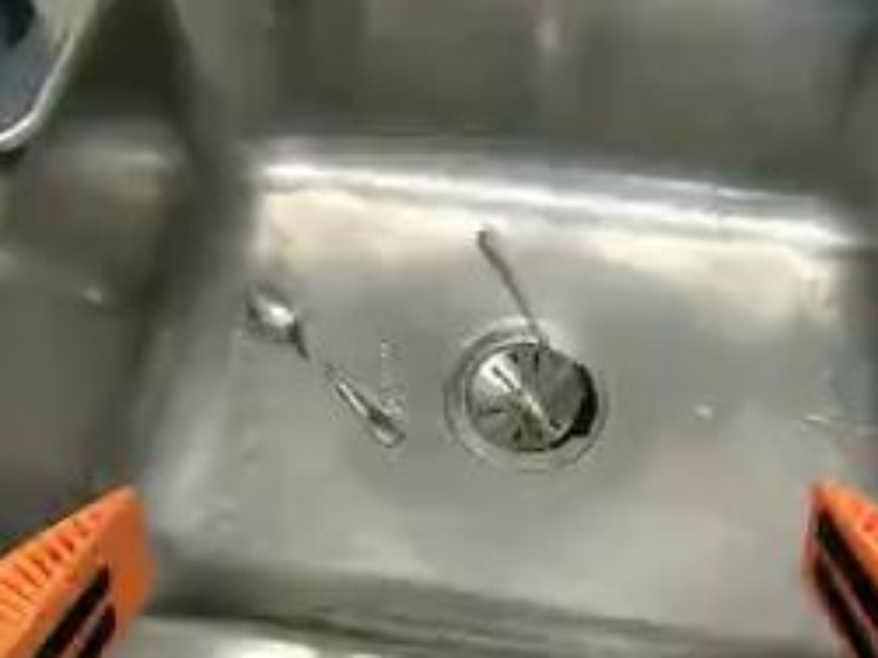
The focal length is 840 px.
Q1. Give me the width of the drain, please. Answer in cm.
A1. 10.7

